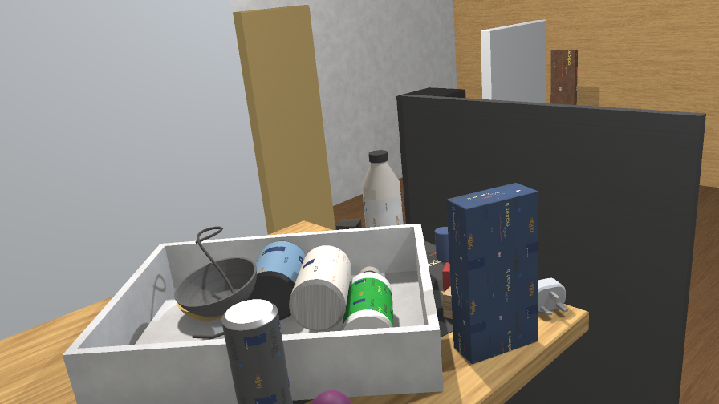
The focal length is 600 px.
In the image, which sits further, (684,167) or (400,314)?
(684,167)

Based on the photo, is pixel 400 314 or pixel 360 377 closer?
pixel 360 377

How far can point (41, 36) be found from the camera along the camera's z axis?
94.3cm

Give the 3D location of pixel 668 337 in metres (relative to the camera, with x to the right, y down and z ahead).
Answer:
(0.531, 0.233, 1.026)

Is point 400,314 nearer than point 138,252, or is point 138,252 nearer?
point 400,314

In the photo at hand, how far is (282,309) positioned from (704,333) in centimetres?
207.8

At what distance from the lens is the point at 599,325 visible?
3.674 ft

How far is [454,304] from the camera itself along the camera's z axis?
2.239 feet

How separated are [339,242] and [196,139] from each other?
0.429 meters

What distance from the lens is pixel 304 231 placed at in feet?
3.667

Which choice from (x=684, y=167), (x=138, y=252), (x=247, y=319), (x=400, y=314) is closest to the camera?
(x=247, y=319)

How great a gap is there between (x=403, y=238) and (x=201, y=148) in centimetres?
49.4

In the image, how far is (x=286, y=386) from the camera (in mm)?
580

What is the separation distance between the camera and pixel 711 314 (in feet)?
7.839

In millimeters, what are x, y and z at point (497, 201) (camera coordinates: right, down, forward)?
(145, 0, 627)

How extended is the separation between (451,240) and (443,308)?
0.150 m

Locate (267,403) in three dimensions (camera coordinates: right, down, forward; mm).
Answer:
(-87, 192, 567)

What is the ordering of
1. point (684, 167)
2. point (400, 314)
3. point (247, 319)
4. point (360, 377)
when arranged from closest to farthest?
point (247, 319)
point (360, 377)
point (400, 314)
point (684, 167)

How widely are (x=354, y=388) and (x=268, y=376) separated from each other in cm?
11.6

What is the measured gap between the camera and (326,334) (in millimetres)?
622

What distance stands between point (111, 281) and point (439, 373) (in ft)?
2.336

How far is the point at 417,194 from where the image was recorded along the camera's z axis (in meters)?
1.370

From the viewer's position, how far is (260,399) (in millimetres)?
564
